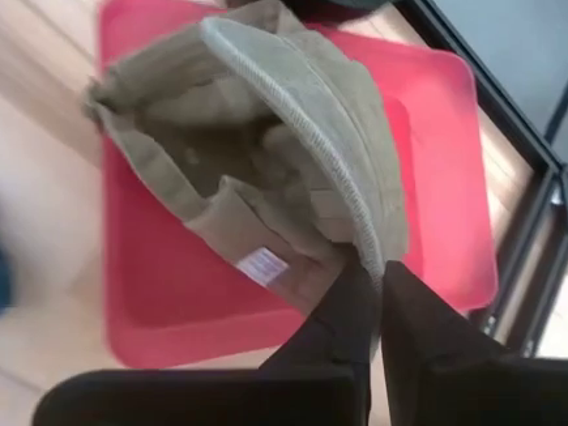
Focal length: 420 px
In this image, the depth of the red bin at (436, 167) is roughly 36.0 cm.
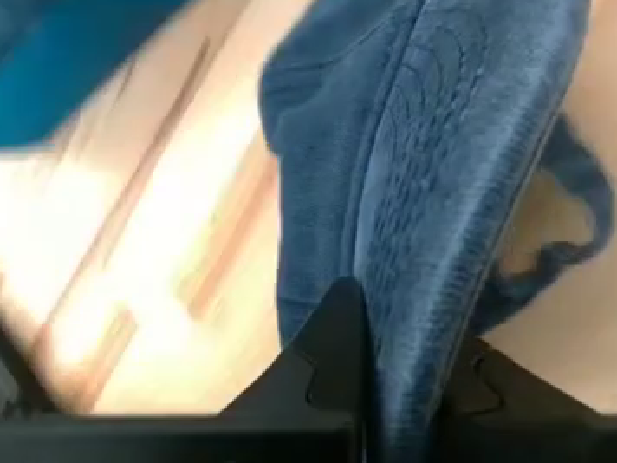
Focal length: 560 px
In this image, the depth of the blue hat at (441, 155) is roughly 8.5 cm.
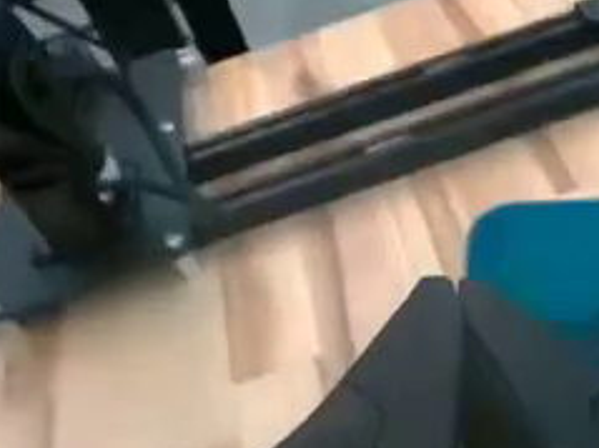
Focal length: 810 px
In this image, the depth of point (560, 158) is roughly 43.6 cm.
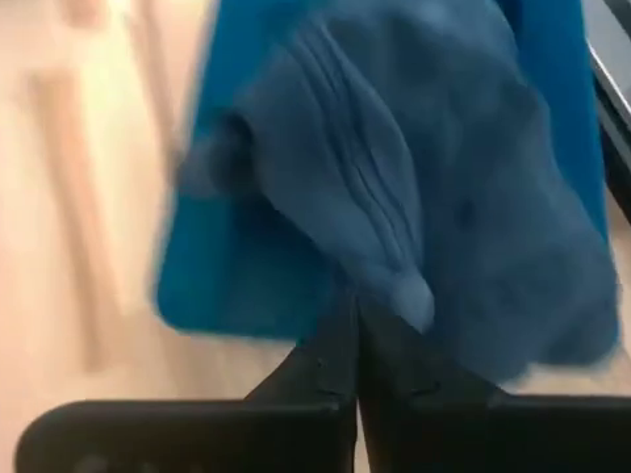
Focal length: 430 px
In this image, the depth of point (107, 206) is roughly 25.3 cm.
